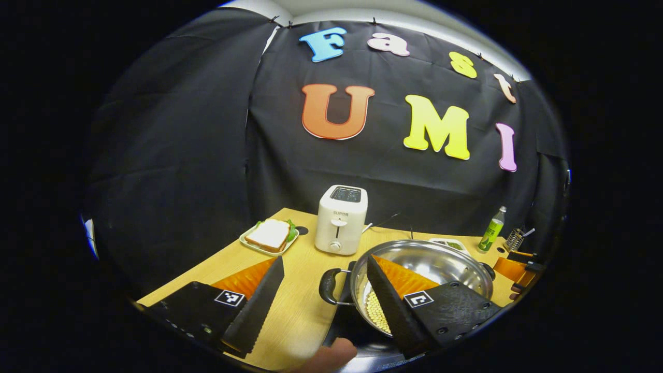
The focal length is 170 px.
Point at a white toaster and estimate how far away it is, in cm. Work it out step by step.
Position in the image: (344, 201)
Edges: (317, 215), (363, 223)
Size in the image = √((363 - 317)² + (223 - 215)²) = 47 px
Actual size ≈ 11.2 cm
Depth = focal length · actual size / size in the image = 170 · 11.2 / 47 = 40.5 cm
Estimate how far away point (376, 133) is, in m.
0.613
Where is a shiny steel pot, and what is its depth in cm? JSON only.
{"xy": [429, 258], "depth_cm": 25.7}
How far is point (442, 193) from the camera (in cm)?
61.5
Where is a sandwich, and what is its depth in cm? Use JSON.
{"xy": [275, 232], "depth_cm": 40.7}
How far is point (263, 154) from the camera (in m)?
0.681
